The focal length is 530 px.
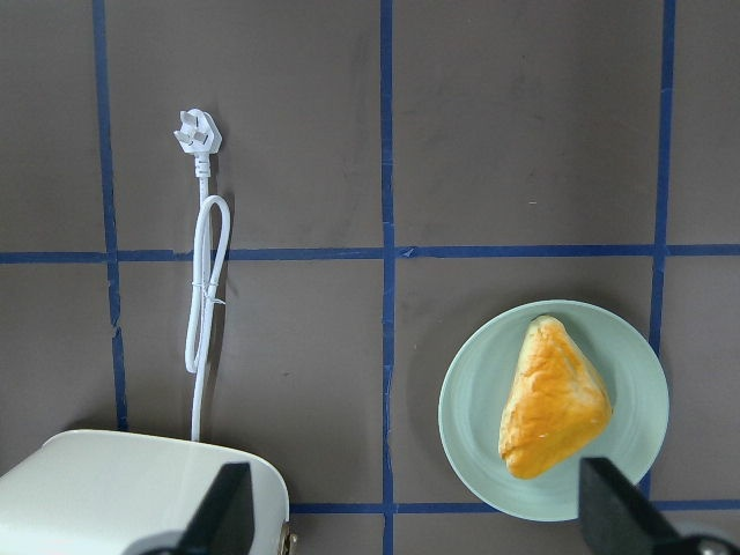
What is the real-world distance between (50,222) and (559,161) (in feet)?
1.46

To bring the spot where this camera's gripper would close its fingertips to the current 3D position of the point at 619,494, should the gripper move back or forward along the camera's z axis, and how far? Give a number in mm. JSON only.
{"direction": "back", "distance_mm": 36}

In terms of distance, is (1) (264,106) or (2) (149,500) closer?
(2) (149,500)

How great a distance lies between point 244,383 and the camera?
1.586 feet

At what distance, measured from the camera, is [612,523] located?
12.5cm

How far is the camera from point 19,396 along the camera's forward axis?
490mm

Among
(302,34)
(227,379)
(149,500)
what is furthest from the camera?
(227,379)

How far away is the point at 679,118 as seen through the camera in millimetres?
449

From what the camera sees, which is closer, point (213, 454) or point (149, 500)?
point (149, 500)

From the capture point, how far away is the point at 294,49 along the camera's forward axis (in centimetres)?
44.6

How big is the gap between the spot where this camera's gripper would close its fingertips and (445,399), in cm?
31.1

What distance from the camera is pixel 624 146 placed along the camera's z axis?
45.3cm

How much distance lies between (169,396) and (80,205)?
0.19 m

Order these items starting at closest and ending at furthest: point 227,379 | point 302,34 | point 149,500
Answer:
point 149,500 < point 302,34 < point 227,379

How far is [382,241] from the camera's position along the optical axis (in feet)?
1.53

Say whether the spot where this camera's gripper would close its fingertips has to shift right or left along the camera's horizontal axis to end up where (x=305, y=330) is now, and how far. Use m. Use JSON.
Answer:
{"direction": "left", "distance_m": 0.074}

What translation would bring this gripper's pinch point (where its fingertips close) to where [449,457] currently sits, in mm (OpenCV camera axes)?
(52, 98, 301)

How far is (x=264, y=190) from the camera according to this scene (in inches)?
18.17

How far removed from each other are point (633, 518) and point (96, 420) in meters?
0.50

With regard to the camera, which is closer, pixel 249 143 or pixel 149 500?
pixel 149 500

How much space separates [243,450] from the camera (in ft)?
1.61

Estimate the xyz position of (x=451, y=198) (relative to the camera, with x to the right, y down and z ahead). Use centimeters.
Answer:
(6.4, -6.5, 46.0)

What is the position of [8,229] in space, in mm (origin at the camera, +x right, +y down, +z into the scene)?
(-326, -39, 470)

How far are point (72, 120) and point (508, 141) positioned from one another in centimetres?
37.3

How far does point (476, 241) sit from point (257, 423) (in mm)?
258

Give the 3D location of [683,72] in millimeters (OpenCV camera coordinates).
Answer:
(257, -169, 445)

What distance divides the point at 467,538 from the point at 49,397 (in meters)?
0.41
